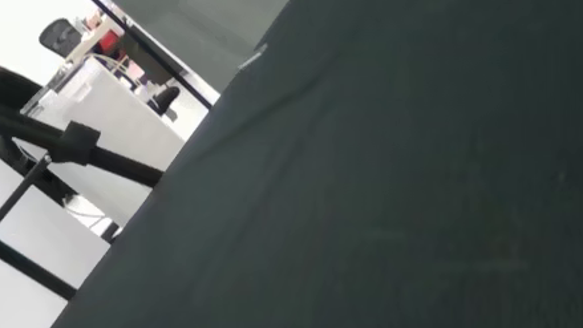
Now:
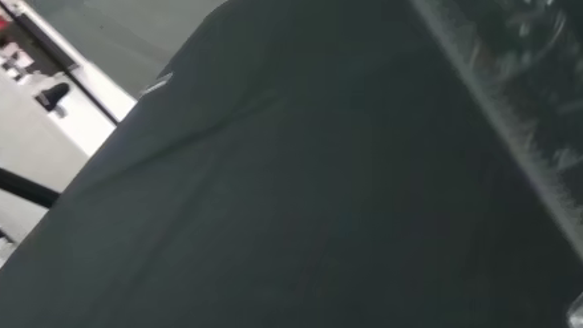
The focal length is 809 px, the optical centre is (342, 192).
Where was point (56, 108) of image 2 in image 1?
[167, 111]
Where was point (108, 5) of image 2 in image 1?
[208, 3]
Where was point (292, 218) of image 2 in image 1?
[399, 156]
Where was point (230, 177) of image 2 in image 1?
[330, 128]
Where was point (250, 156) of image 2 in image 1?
[350, 103]
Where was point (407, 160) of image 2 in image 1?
[527, 75]
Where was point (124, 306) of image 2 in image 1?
[226, 268]
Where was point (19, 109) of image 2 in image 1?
[131, 113]
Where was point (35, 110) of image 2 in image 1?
[146, 113]
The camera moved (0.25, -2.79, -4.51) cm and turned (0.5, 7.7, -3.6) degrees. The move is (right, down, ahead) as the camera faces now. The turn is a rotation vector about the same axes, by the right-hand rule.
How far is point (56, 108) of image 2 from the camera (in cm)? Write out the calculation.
In image 1: (167, 111)
Lens distortion: small
With the camera's turn undone = (167, 111) rotated by (-0.5, -7.7, 3.6) degrees = (55, 100)
Shift in y = 100 − 108 = -8 px, too small to triangulate
Depth by eye ≈ 334.8 cm
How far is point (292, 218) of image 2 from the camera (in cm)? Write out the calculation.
In image 1: (399, 156)
Lens distortion: small
With the camera's turn undone = (399, 156) rotated by (-0.5, -7.7, 3.6) degrees = (292, 163)
Shift in y = 163 − 218 = -55 px
Pixels from centre = 163 − 192 = -29 px
Depth = (focal length × move down − pixels from centre × move ahead) ÷ shift = (809 × (-2.79) − (-29) × (-4.51)) ÷ (-55) = (-2257.11 − 130.79) ÷ (-55) = -2387.9 ÷ (-55) = 43.4 cm
